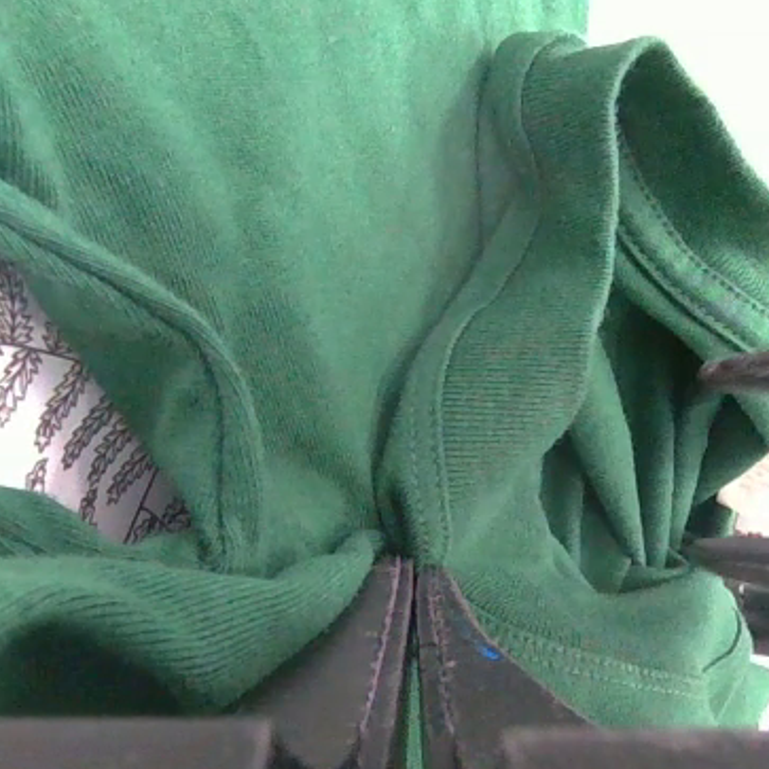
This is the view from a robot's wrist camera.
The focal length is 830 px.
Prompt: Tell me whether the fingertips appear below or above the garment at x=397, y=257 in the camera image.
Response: below

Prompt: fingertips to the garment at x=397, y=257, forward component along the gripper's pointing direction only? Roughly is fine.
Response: roughly 2 in

